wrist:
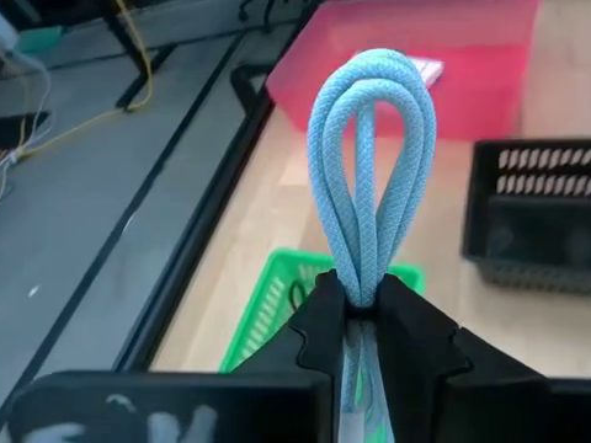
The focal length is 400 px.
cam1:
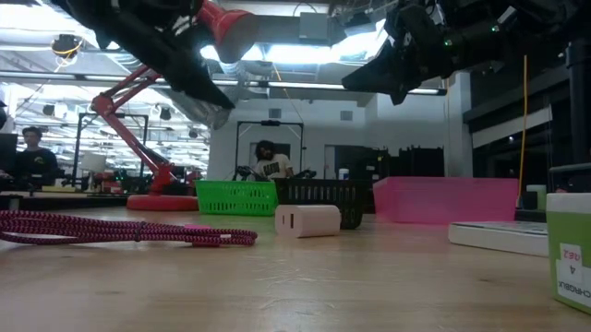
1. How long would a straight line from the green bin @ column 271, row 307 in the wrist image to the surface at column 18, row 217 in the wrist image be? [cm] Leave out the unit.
247.3
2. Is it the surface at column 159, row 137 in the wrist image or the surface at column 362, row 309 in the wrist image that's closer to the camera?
surface at column 362, row 309 in the wrist image
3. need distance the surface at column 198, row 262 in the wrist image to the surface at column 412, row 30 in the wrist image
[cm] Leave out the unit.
37.7
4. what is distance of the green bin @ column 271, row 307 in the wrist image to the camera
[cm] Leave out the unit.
29.0
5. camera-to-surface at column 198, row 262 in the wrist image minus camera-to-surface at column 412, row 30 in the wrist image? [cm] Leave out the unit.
-9.1
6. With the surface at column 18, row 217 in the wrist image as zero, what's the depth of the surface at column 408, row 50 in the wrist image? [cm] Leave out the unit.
-174.1
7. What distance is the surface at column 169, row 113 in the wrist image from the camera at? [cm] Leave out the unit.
240.5
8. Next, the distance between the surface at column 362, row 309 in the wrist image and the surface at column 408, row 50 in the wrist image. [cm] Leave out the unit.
48.9
